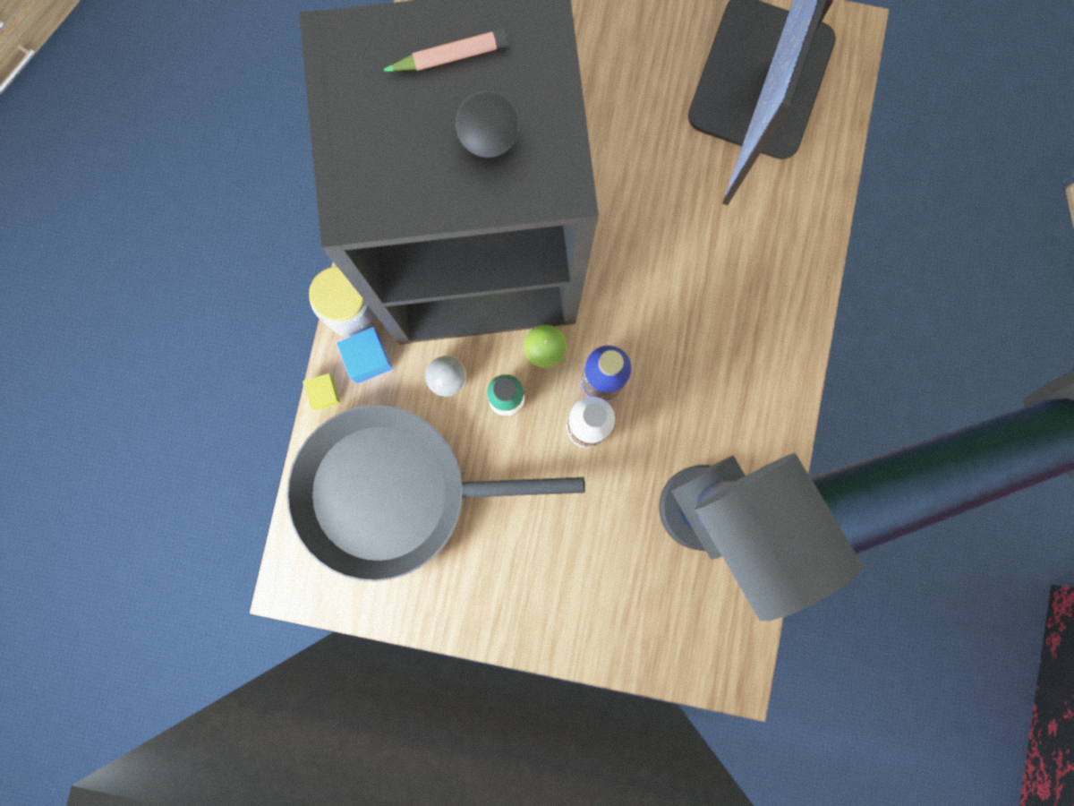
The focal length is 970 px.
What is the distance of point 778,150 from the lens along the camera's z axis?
4.610 ft

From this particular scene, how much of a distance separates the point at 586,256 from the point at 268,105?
1.436m

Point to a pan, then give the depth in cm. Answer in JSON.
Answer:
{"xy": [385, 493], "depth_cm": 135.3}

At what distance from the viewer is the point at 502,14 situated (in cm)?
90.3

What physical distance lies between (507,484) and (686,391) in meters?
0.291

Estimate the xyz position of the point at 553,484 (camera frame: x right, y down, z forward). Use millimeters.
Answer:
(22, 108, 1291)

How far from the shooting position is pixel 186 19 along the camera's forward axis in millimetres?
2208

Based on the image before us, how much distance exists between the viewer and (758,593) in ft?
2.362

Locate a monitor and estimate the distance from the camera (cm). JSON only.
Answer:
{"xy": [747, 72], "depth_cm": 141.9}

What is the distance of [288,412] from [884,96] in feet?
4.966

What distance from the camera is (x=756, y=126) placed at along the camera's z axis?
3.765 ft

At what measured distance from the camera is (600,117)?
1.421 meters

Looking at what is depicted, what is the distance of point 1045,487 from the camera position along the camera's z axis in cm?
209.0

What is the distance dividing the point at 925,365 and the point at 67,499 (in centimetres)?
189.0

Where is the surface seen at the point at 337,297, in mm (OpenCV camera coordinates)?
(-264, -139, 1277)

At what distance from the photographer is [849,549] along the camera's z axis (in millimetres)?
722

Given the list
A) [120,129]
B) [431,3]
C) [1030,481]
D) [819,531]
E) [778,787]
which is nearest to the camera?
[819,531]

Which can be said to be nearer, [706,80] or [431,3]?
[431,3]
